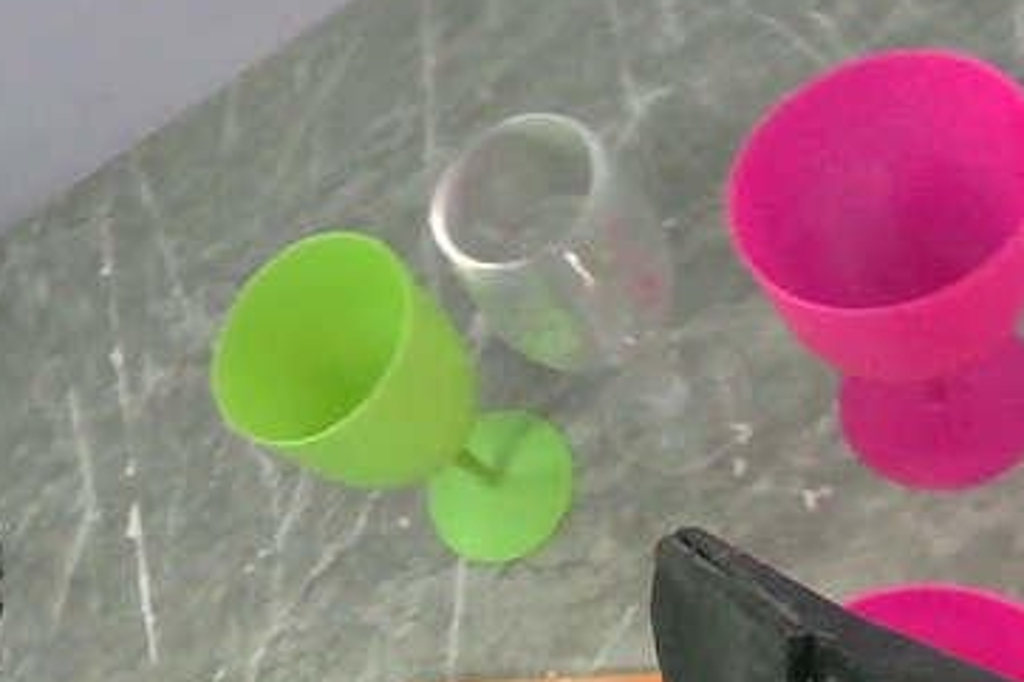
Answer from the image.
Please estimate how far the pink bowl at (988,632) lies from the green goblet at (340,363).
(a) 15.3 centimeters
(b) 9.1 centimeters
(c) 25.7 centimeters
Answer:
c
How wide should I open the fingers to get around the green goblet at (340,363)?
(a) 0.9 centimeters
(b) 3.5 centimeters
(c) 1.8 centimeters
(d) 6.9 centimeters
Answer:
d
Need the farther of the green goblet at (340,363) and the pink bowl at (988,632) from the camera.
(a) the pink bowl
(b) the green goblet
Answer:
b
